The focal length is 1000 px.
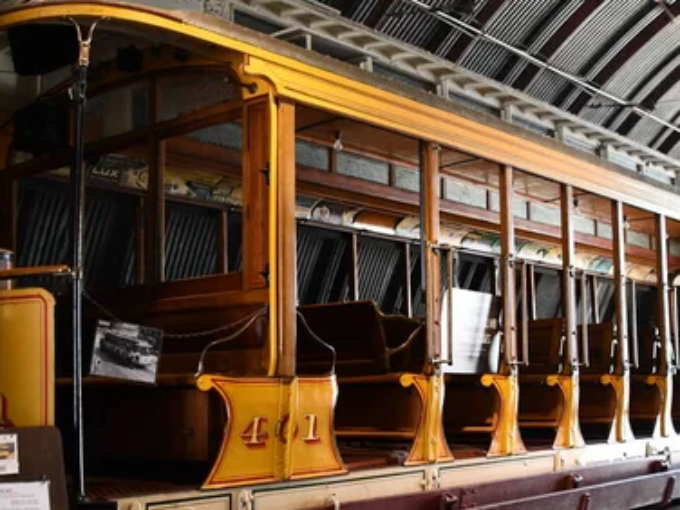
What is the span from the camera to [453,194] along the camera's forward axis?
23.3 feet

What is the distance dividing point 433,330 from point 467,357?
19.8 inches

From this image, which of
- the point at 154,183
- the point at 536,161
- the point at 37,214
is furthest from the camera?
the point at 37,214

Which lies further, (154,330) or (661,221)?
(661,221)

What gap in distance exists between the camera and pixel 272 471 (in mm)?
3866

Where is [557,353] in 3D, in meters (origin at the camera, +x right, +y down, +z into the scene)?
(1.55, 0.70, 7.10)

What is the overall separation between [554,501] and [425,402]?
1126 mm

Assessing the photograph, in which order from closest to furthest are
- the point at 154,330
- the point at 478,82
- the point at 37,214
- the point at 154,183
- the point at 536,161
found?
1. the point at 154,330
2. the point at 154,183
3. the point at 536,161
4. the point at 37,214
5. the point at 478,82

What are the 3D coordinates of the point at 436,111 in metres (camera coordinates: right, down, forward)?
(0.48, -0.71, 4.95)

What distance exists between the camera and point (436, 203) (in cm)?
482

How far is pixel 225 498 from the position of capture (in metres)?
3.68

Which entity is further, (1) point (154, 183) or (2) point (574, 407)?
(2) point (574, 407)

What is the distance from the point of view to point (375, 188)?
6.46 metres

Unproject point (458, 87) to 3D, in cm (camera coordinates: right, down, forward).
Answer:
(101, -142, 854)

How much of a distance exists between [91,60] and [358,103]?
1.34 m

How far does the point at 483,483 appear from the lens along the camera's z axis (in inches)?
194

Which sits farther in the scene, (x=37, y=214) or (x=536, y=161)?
(x=37, y=214)

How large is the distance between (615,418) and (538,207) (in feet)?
7.66

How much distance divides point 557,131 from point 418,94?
517 cm

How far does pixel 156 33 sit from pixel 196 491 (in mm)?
1694

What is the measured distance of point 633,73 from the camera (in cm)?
1217

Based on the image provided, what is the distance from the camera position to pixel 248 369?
4.03 metres

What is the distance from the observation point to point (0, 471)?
10.2 feet
